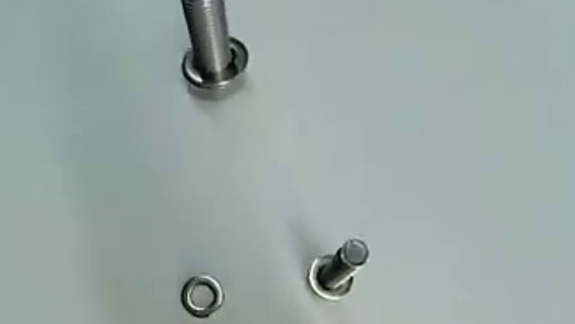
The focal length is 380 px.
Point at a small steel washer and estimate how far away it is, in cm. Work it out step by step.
Pixel: (199, 280)
Edge pixels: (187, 281), (217, 311)
Span in the image = sqrt((217 - 187)^2 + (311 - 281)^2) = 42 px
Real span ≈ 2.0 cm
Distance from the camera = focal length * real span / span in the image = 380 * 2.0 / 42 = 18.1 cm
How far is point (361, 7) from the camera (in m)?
0.23
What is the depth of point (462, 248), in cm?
17.3
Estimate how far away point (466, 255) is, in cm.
17.1
